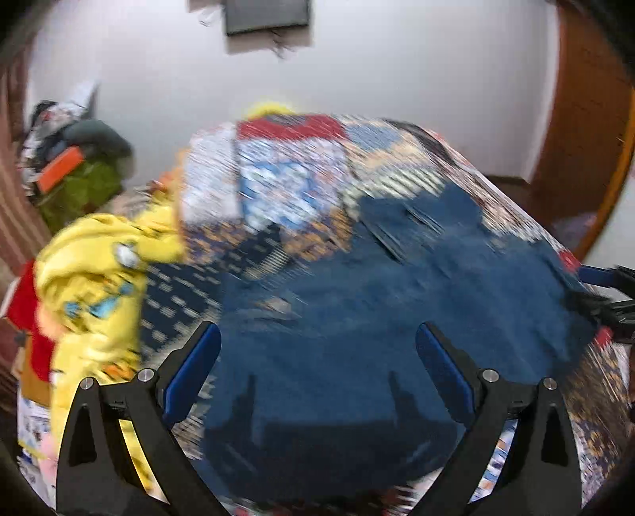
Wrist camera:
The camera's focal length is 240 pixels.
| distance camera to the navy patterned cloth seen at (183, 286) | 10.7 inches |
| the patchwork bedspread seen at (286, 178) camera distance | 16.4 inches |
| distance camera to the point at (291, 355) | 7.5 inches |
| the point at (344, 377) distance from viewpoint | 6.9 inches |
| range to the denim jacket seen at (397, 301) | 8.9 inches |
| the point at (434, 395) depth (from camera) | 6.1 inches |
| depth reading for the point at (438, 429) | 5.3 inches |
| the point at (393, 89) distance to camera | 41.9 inches |
